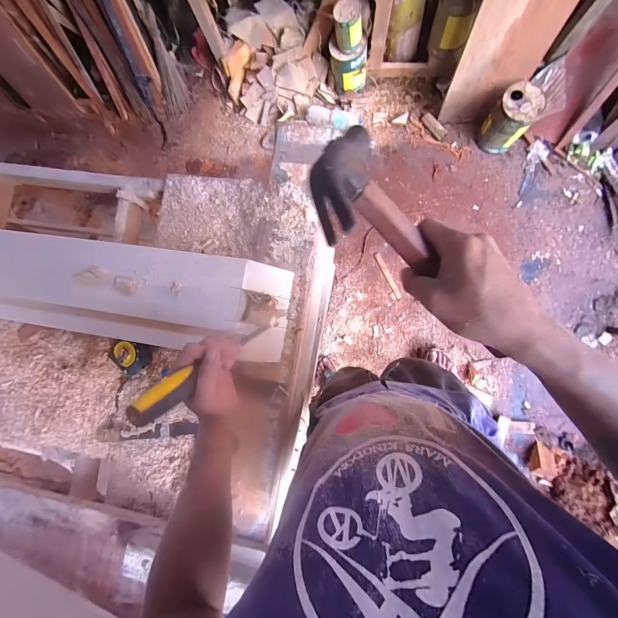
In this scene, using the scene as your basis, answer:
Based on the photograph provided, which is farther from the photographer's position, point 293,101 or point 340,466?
point 293,101

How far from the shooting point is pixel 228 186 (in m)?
0.590

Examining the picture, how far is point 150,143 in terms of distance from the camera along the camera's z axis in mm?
1574

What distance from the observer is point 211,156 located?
5.011ft

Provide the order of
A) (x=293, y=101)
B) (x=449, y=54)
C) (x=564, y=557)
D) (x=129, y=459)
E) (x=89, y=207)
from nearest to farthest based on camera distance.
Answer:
(x=564, y=557), (x=129, y=459), (x=449, y=54), (x=293, y=101), (x=89, y=207)

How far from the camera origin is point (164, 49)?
1.391 meters

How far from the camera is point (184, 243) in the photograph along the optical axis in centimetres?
59.4

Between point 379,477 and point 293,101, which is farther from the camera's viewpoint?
point 293,101

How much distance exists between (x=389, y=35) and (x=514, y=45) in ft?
1.749

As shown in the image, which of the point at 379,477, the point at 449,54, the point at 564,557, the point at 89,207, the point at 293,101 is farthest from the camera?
the point at 89,207

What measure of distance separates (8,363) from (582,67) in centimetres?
223.5

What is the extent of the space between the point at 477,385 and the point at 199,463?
51.08 inches

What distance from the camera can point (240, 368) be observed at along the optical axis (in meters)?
0.519

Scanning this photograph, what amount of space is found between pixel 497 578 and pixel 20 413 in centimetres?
87.9

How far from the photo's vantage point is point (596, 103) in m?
1.158

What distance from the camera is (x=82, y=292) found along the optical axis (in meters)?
0.489

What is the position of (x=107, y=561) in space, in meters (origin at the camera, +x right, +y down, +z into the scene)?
(-0.384, 0.481, 0.513)

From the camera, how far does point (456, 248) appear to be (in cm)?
22.2

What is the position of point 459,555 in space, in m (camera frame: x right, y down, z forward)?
(0.106, 0.174, 0.189)

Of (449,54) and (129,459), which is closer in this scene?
(129,459)

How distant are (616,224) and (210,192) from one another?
1.804 meters

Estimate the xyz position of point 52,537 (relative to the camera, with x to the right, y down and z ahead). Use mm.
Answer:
(-512, 456, 538)

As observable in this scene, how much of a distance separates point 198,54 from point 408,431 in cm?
211.6
